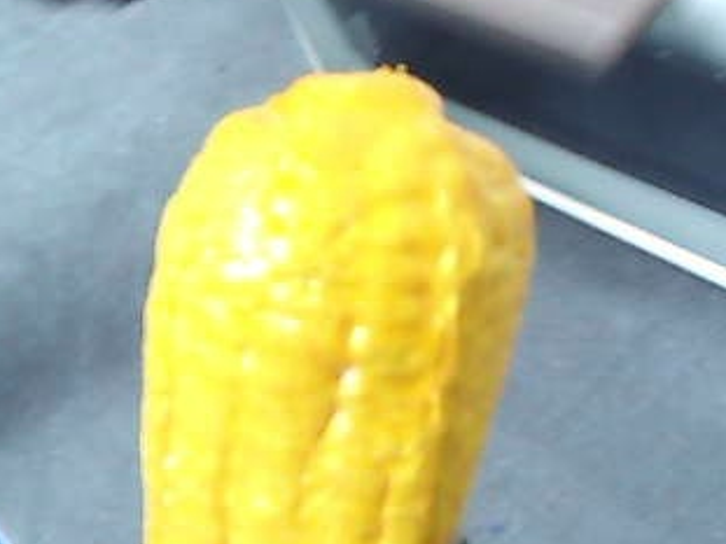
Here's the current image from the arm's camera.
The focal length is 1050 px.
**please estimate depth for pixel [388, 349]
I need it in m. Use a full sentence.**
Looking through the camera, pixel [388, 349] is about 0.097 m away.

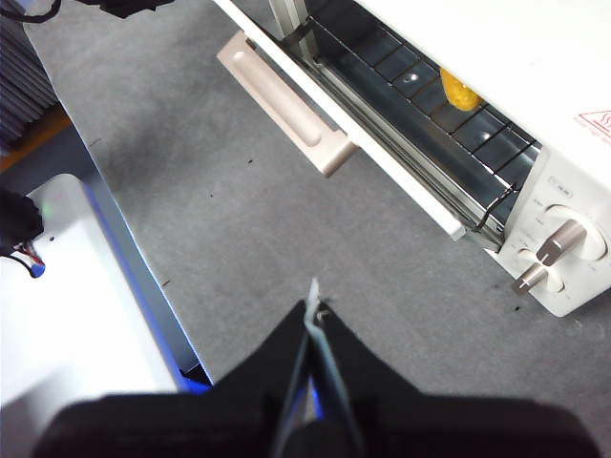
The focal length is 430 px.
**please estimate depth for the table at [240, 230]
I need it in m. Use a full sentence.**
Looking through the camera, the table at [240, 230] is about 0.441 m away.

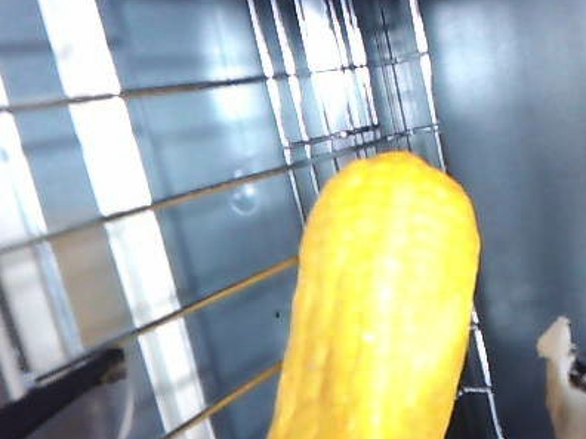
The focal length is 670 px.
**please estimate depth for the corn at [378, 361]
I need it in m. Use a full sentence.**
Looking through the camera, the corn at [378, 361] is about 0.142 m away.

